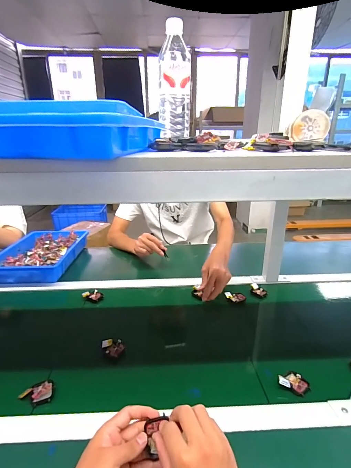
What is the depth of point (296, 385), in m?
0.493
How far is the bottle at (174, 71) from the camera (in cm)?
50.5
